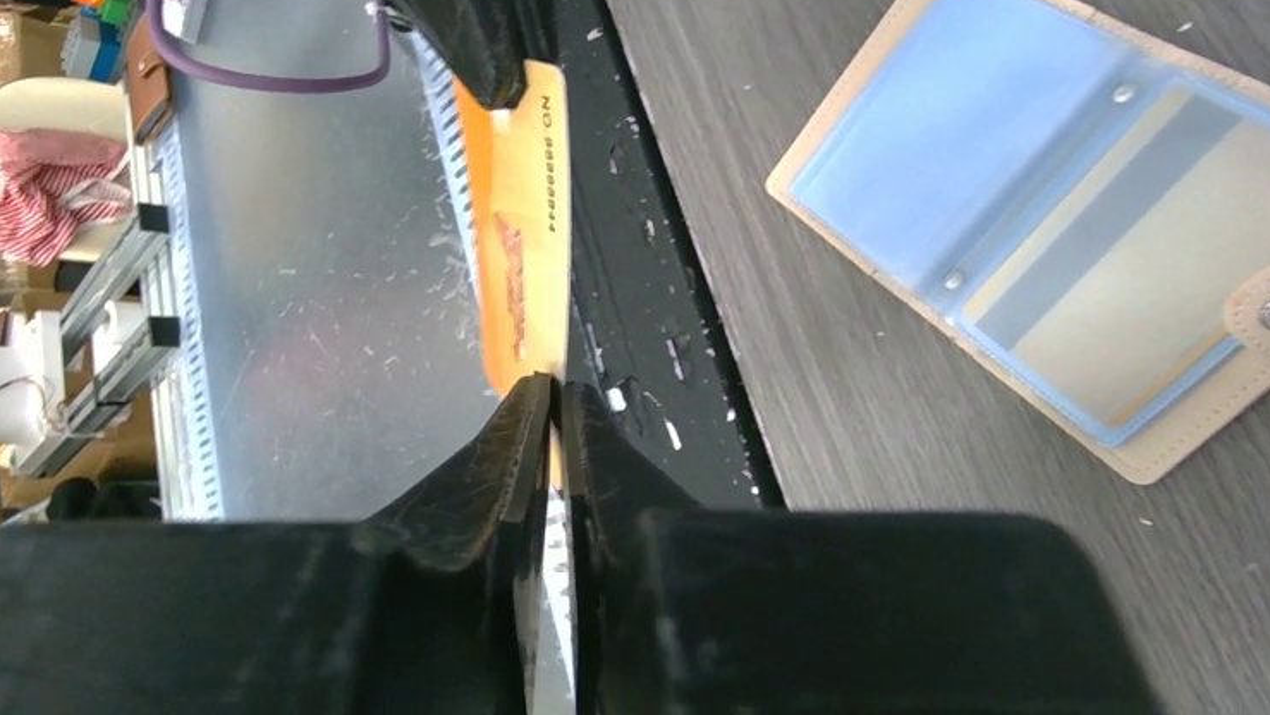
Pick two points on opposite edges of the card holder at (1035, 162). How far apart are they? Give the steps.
True size ~ 13.8 cm
Opposite edges: (871, 35), (1226, 301)
Size in pixels = sqrt((1226 - 871)**2 + (301 - 35)**2) = 444 px
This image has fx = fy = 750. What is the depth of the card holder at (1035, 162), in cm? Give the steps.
Depth = focal length * true size / size in pixels = 750 * 13.8 / 444 = 23.3 cm
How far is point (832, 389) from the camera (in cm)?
27.8
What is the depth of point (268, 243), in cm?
57.3
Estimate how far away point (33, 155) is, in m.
1.401
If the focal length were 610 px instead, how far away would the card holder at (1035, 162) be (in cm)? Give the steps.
Depth = focal length * true size / size in pixels = 610 * 13.8 / 444 = 19.0 cm
